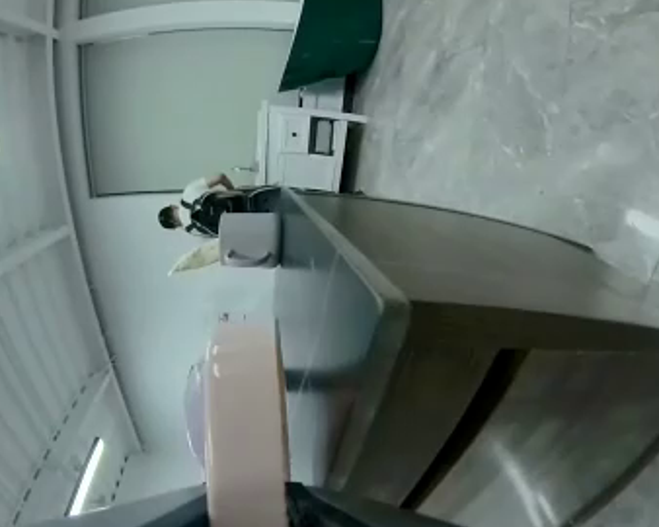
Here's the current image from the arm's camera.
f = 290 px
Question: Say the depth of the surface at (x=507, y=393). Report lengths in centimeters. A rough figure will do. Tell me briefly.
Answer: Along the camera's viewing axis, the surface at (x=507, y=393) is 13 cm out.

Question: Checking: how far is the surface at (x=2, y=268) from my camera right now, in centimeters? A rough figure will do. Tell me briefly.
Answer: From where the picture was taken, the surface at (x=2, y=268) is about 141 cm away.

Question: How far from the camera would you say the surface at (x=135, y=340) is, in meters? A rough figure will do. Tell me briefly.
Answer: From the lens, the surface at (x=135, y=340) is about 3.09 m away.

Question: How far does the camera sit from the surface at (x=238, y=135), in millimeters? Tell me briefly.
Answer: The distance from the camera to the surface at (x=238, y=135) is 2783 mm.

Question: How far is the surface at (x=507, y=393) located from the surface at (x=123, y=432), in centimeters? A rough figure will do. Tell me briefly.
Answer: The 3D distance between the surface at (x=507, y=393) and the surface at (x=123, y=432) comes to 521 cm.

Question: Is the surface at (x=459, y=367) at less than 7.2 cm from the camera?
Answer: no

